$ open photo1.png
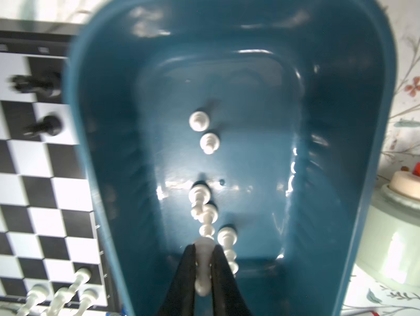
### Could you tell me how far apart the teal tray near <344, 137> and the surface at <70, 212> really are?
238mm

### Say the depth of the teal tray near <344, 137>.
112mm

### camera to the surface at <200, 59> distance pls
137mm

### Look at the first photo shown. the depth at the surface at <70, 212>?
172mm

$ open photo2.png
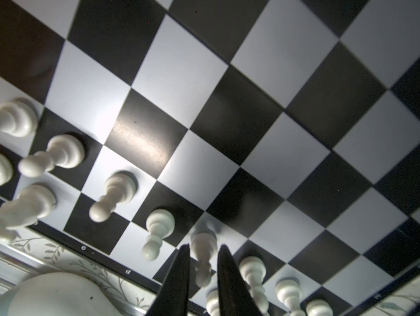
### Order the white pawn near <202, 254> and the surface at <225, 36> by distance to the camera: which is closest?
the surface at <225, 36>

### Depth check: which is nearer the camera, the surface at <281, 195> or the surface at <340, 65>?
the surface at <340, 65>

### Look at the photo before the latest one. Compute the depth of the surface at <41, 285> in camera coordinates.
206mm

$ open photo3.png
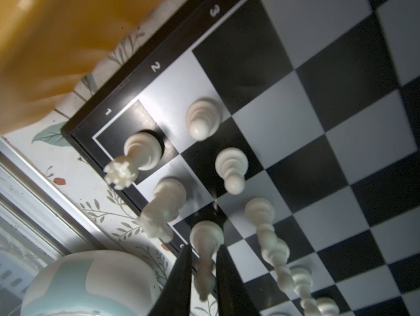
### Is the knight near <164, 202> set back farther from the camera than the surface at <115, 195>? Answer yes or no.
no

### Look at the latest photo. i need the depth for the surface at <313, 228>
105mm

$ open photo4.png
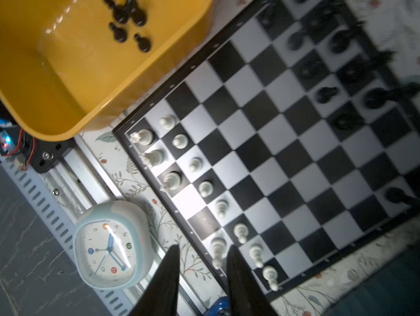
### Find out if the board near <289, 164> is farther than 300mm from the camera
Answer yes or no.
no

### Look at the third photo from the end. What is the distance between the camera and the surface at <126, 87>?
79mm

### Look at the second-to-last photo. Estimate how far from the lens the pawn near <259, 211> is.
93mm

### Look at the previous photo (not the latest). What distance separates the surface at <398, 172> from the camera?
91mm

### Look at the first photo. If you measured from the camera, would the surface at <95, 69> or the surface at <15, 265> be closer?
the surface at <95, 69>

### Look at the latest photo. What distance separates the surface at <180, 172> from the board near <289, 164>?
127mm

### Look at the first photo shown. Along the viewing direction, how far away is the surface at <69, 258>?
191mm

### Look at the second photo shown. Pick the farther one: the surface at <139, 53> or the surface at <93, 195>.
the surface at <93, 195>

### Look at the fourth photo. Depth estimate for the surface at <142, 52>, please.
214mm

